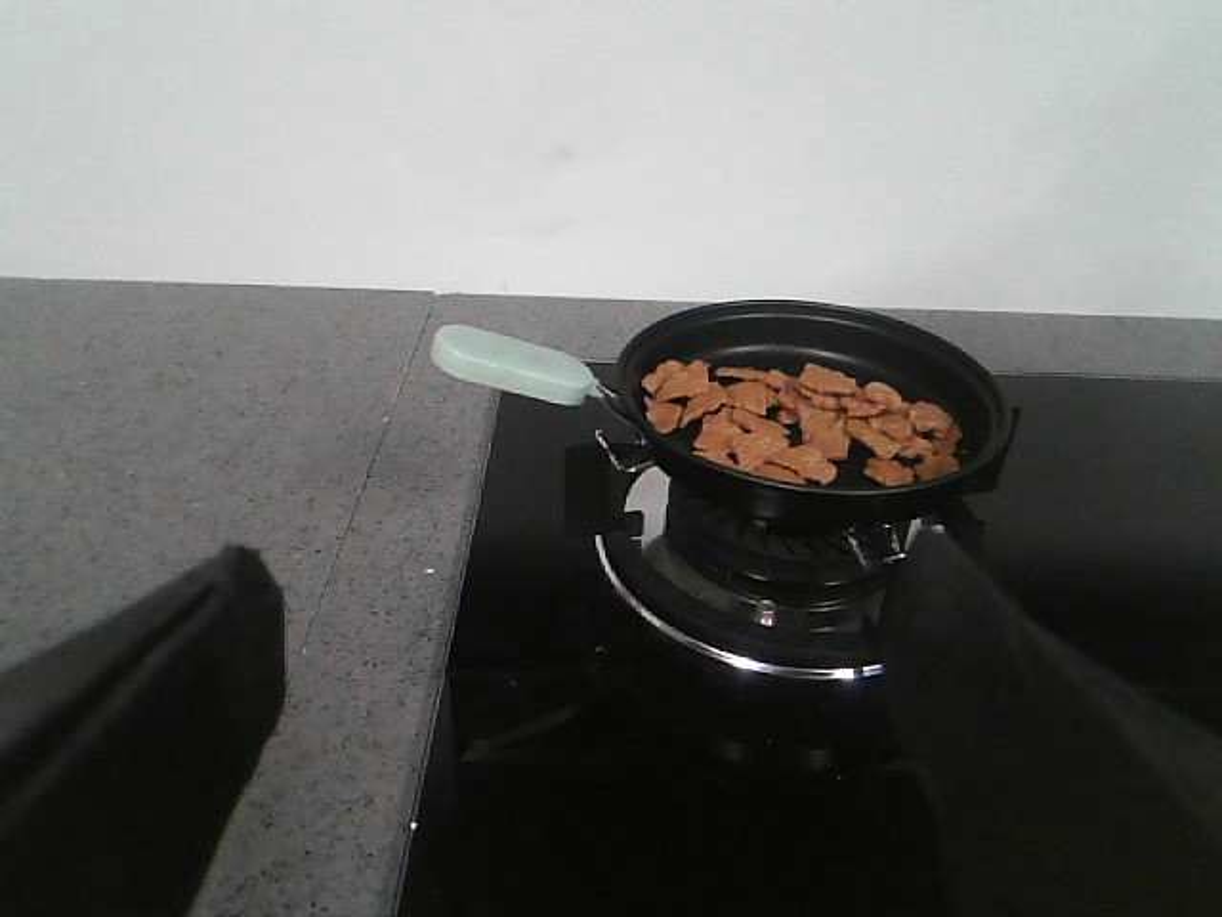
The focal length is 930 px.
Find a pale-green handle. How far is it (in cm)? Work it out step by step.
Position in the image: (512, 365)
Edges: (431, 344), (597, 388)
Apparent size = √((597 - 431)² + (388 - 344)²) = 172 px
Actual size ≈ 6.7 cm
Distance = focal length · actual size / apparent size = 930 · 6.7 / 172 = 36.2 cm
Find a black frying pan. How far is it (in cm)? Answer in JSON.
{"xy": [821, 402], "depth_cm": 40.9}
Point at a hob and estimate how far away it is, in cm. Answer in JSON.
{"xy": [554, 707], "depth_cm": 35.9}
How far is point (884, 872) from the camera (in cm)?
30.8
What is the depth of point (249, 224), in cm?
64.7
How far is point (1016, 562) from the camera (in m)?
0.443
